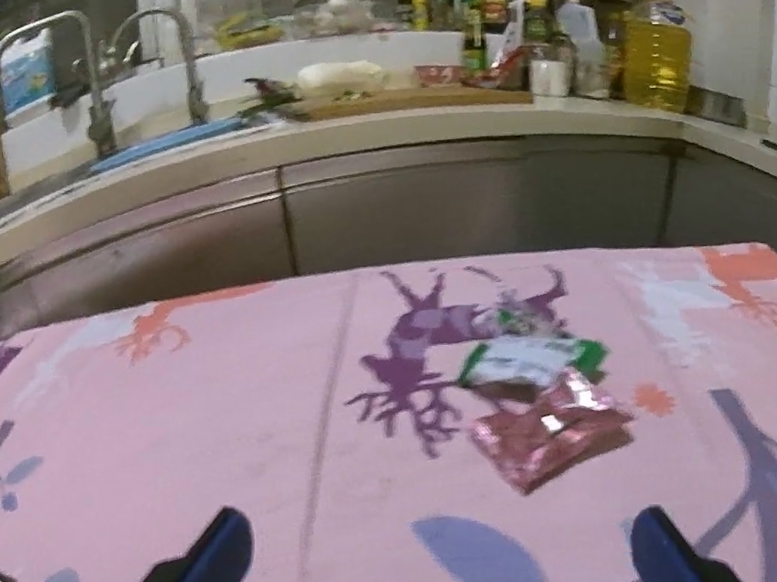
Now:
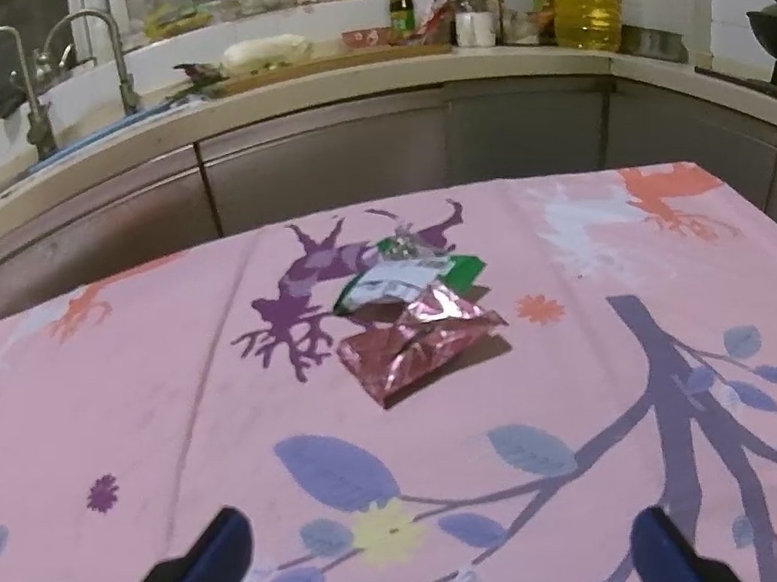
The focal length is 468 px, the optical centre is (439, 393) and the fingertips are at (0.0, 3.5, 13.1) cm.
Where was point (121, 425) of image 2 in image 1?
[219, 476]
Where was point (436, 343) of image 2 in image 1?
[574, 434]
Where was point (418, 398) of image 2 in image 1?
[555, 485]
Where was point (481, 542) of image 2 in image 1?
out of view
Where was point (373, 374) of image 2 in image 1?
[513, 460]
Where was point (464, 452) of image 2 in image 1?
[602, 542]
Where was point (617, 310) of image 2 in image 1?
[717, 404]
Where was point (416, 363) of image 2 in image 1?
[556, 453]
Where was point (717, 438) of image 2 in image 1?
out of view
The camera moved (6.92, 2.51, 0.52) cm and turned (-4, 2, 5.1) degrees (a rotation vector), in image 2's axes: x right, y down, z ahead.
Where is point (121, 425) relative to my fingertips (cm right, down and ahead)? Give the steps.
Same point in image 1: (219, 476)
Lens distortion: too large to triangulate
Depth by eye ≈ 24.8 cm
Right of the camera ≈ -20.3 cm
Down from the camera ≈ 2.1 cm
Offset = (right, down, depth) - fingertips = (-20.3, 2.1, 24.8) - (0.0, 3.5, 13.1) = (-20.3, -1.4, 11.7) cm
If I closed now, would that point be between the fingertips? no
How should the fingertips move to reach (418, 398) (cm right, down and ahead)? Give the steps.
Same point in image 1: (555, 485)
Lens distortion: small
With the camera's turn undone = (555, 485) rotated by (4, -2, -5.1) degrees = (543, 441)
Shift in x = 543 - 418 = 125 px
Pixels from centre = 543 - 439 = 104 px
Depth = (focal length · move right - pixels from centre · move ahead) / shift = (468 · 6.92 - 104 · 0.52) / 125 = (3238.56 - 54.08) / 125 = 3184.48 / 125 = 25.5 cm
Right of the camera = (x - centre x) · depth / focal length = (418 - 439) · 25.5 / 468 = -1.1 cm
Down from the camera = (y - centre y) · depth / focal length = (398 - 393) · 25.5 / 468 = 0.3 cm
Offset = (right, down, depth) - fingertips = (-1.1, 0.3, 25.5) - (0.0, 3.5, 13.1) = (-1.1, -3.2, 12.4) cm
If I closed now, would that point be between the fingertips? no
